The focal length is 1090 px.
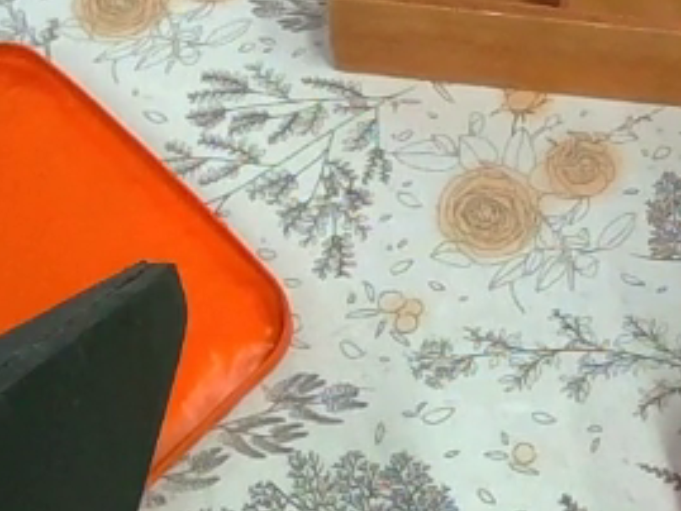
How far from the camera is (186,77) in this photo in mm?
448

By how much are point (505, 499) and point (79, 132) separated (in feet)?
0.699

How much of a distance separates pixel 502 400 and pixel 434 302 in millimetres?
44

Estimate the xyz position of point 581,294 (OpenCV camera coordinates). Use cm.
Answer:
(8.8, 1.4, 39.4)

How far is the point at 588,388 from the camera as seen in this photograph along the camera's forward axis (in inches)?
14.91

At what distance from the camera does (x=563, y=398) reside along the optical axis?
0.378 m

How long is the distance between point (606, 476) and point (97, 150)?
0.225 metres

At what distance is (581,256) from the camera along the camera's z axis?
400mm

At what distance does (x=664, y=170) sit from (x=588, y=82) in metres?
0.046

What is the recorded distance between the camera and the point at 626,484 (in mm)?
364

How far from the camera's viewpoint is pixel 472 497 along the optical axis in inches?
14.46

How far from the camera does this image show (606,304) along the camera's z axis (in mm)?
391

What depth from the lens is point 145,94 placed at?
44.5 cm

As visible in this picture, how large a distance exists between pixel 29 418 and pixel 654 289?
31.7cm

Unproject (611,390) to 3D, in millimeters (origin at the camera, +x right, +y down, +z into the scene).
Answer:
(95, 47, 377)

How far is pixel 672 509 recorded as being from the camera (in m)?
0.358

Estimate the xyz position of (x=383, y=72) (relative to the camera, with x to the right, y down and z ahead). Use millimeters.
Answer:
(18, -74, 438)
